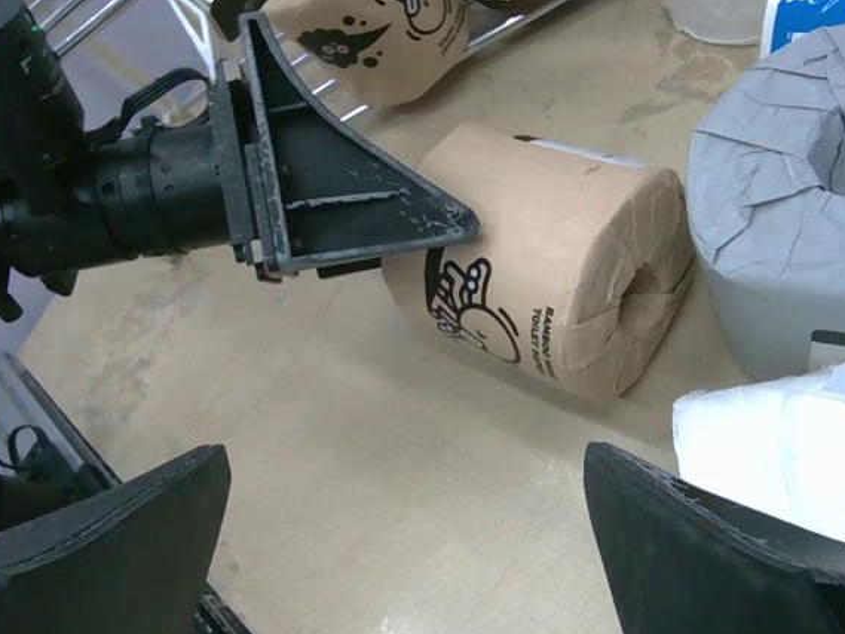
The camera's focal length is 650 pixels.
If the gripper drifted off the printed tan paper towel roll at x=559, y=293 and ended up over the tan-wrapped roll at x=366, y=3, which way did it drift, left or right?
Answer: left
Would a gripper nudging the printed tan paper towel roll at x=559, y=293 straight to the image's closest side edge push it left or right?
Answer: right
